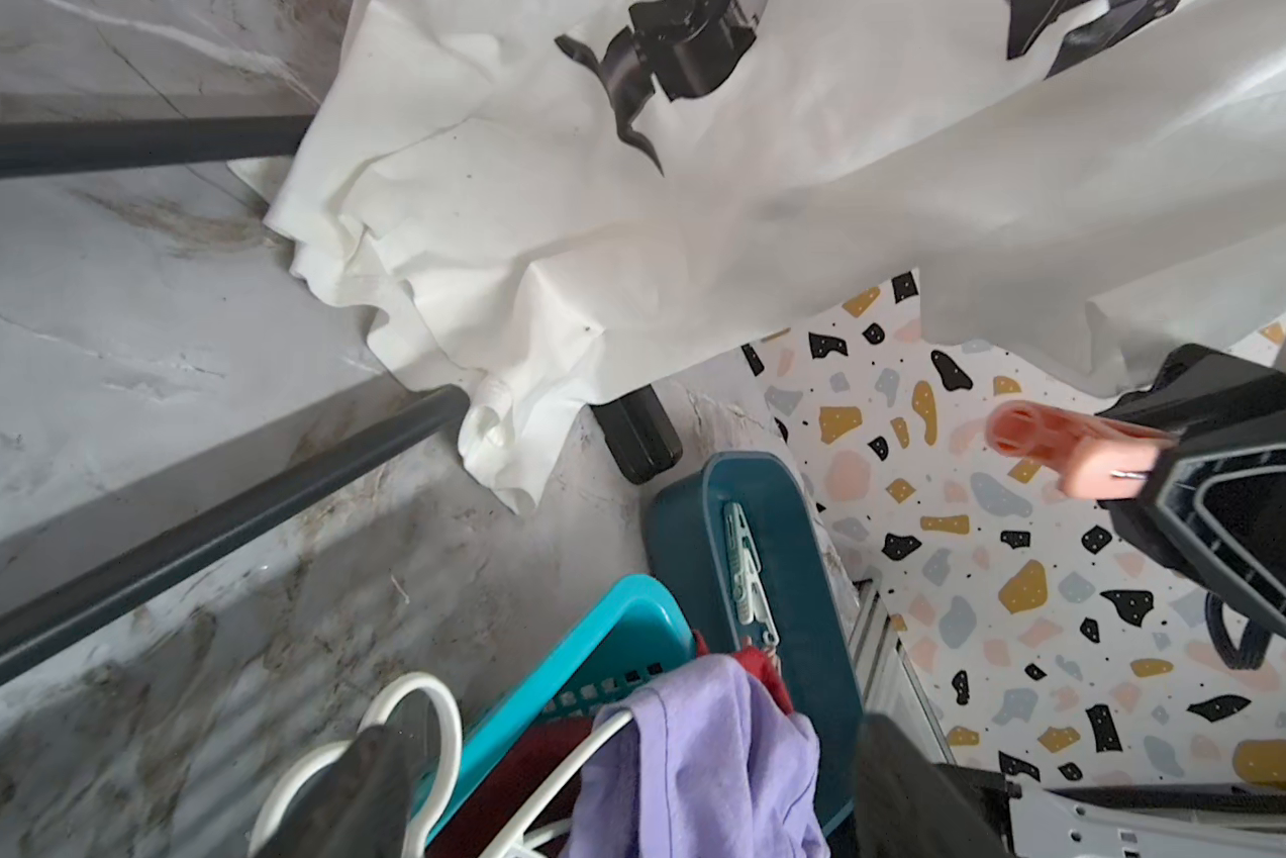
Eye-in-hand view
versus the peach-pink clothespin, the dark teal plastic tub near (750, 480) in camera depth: farther
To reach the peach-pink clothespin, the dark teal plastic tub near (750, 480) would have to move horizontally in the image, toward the right.
